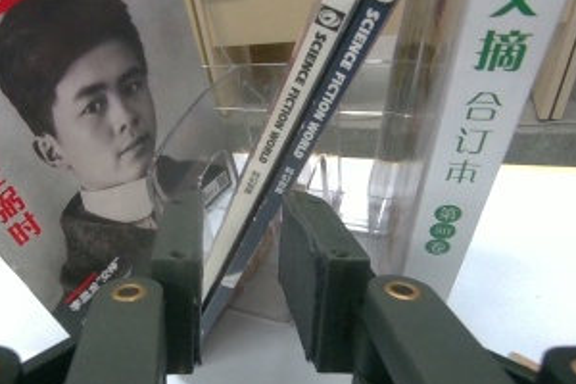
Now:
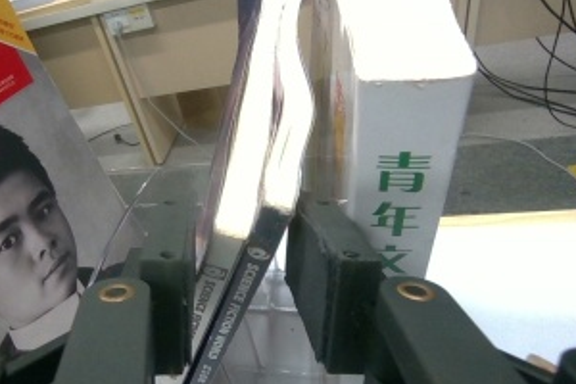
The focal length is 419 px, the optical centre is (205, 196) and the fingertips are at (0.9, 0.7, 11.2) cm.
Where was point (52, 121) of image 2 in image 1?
out of view
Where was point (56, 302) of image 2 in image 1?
[128, 178]
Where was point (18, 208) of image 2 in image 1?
[108, 76]
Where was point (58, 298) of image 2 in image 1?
[130, 175]
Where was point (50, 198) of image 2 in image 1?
[141, 76]
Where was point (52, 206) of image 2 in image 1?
[141, 84]
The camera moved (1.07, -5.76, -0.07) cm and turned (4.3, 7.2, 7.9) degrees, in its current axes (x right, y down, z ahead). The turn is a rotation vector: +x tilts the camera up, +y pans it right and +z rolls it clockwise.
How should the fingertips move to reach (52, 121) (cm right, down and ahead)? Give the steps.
Same point in image 1: out of view, so can't triangulate
Depth by eye ≈ 31.3 cm
Right of the camera = (x − centre x) × depth ÷ focal length = (52 − 205) × 31.3 ÷ 419 = -11.4 cm
Down from the camera = (y − centre y) × depth ÷ focal length = (121 − 196) × 31.3 ÷ 419 = -5.6 cm
From the fingertips = (right, down, depth) − fingertips = (-11.4, -5.6, 31.3) − (0.9, 0.7, 11.2) = (-12.3, -6.3, 20.1) cm
If I closed now, would that point be between the fingertips? no
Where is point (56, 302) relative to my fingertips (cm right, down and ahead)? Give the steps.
Same point in image 1: (128, 178)
Lens distortion: small
Corrected for the turn = (128, 178) rotated by (-4.3, -7.2, -7.9) degrees = (72, 224)
Disparity in y = 224 − 302 = -78 px
Pixels from centre = 224 − 196 = 28 px
Depth = (focal length × move down − pixels from centre × move ahead) ÷ disparity = (419 × (-5.76) − 28 × (-0.07)) ÷ (-78) = (-2413.44 − (-1.96)) ÷ (-78) = -2411.48 ÷ (-78) = 30.9 cm
Right of the camera = (x − centre x) × depth ÷ focal length = (56 − 205) × 30.9 ÷ 419 = -11.0 cm
Down from the camera = (y − centre y) × depth ÷ focal length = (302 − 196) × 30.9 ÷ 419 = 7.8 cm
From the fingertips = (right, down, depth) − fingertips = (-11.0, 7.8, 30.9) − (0.9, 0.7, 11.2) = (-11.9, 7.1, 19.7) cm
If I closed now, would that point be between the fingertips? no
